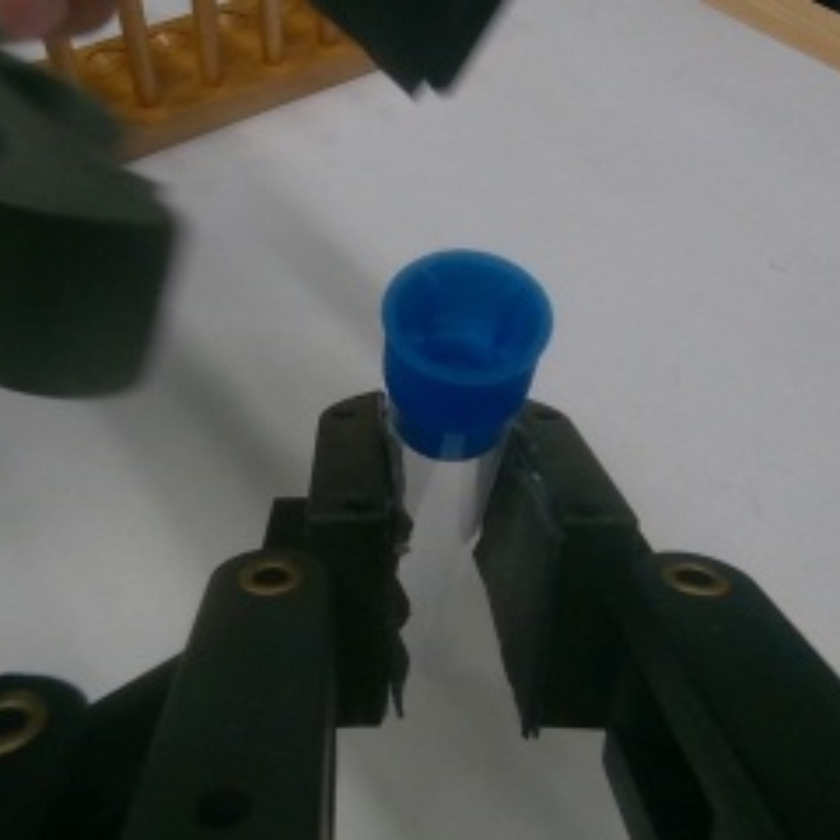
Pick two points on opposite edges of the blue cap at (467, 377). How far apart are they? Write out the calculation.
Real span ≈ 2.1 cm
Edge pixels: (467, 253), (467, 456)
Span in pixels = 456 − 253 = 203 px
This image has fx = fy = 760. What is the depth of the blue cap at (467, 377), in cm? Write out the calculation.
Distance from the camera = focal length × real span / span in pixels = 760 × 2.1 / 203 = 7.9 cm
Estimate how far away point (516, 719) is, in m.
0.195
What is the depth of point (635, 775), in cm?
6.9
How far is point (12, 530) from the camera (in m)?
0.220
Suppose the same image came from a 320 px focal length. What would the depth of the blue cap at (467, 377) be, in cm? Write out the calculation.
Distance from the camera = focal length × real span / span in pixels = 320 × 2.1 / 203 = 3.3 cm
